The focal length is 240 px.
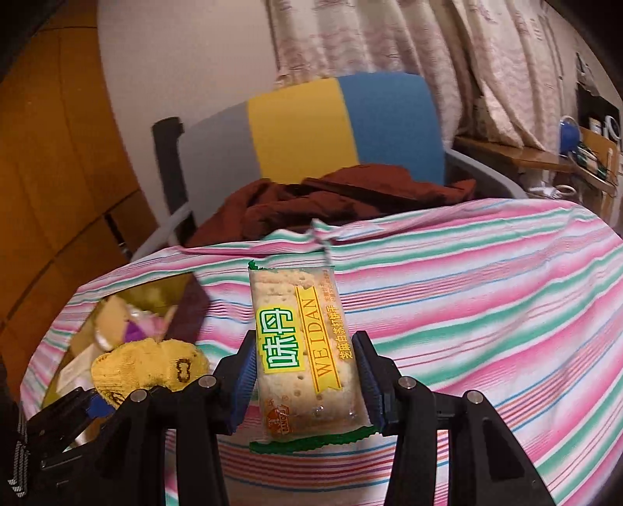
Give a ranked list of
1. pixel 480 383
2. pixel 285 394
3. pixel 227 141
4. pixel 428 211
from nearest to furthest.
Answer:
pixel 285 394 → pixel 480 383 → pixel 428 211 → pixel 227 141

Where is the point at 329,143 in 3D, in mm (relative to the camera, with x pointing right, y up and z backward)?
(91, 484, -801)

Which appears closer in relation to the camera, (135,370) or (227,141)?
(135,370)

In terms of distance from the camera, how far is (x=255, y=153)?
848 mm

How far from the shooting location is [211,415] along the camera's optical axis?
63 millimetres

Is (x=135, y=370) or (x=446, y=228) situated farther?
(x=446, y=228)

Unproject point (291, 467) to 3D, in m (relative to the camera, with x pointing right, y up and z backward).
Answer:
(-0.011, -0.146, -0.135)

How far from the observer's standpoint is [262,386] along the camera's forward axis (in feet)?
0.30

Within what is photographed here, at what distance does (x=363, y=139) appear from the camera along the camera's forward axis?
0.78 metres

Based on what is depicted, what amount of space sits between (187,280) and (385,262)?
275 mm

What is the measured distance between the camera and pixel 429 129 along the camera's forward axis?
28.69 inches

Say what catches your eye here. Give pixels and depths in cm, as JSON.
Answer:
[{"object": "cracker packet", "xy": [301, 342], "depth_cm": 10.7}]

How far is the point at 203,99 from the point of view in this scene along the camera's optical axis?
90.3 centimetres

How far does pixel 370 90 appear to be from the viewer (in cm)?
70.1

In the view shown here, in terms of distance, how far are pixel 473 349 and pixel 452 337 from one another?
0.03 metres

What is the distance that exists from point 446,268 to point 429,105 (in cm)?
84.2

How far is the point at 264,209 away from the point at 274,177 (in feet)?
1.37

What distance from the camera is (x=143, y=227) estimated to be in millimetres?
1213
